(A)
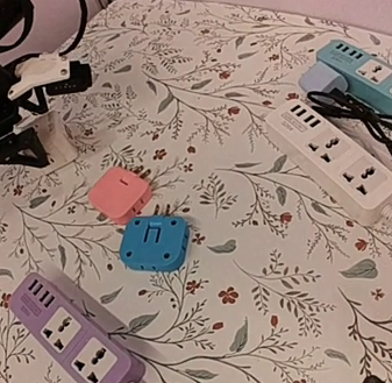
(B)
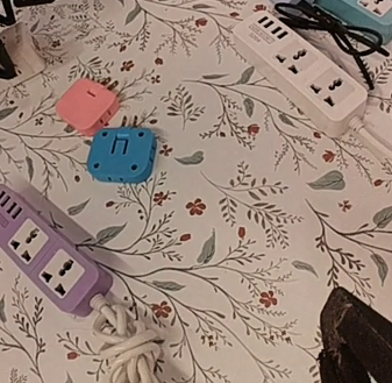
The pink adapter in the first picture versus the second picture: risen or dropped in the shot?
dropped

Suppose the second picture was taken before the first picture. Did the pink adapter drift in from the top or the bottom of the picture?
the top

